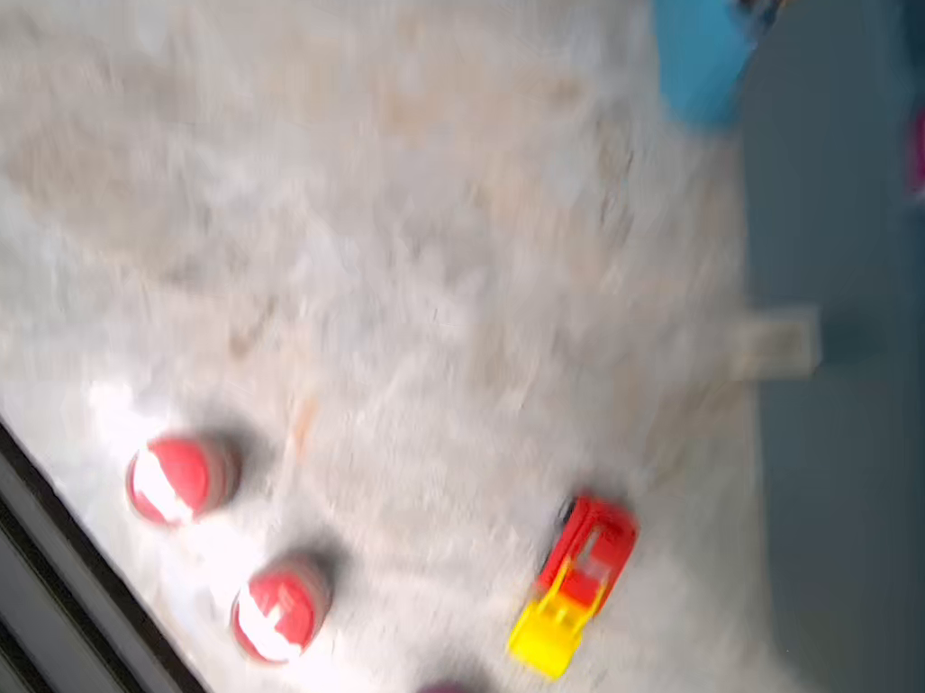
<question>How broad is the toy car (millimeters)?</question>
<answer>28 mm</answer>
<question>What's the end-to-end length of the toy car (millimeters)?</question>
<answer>71 mm</answer>
